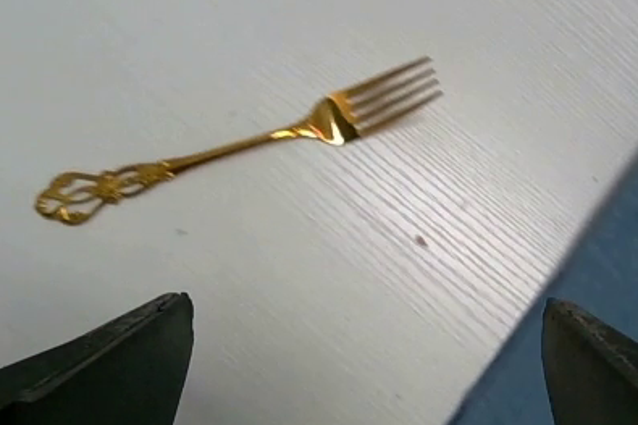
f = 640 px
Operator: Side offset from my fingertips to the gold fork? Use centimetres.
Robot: 7.1 centimeters to the left.
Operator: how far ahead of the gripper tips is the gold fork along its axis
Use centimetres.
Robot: Roughly 15.5 centimeters.
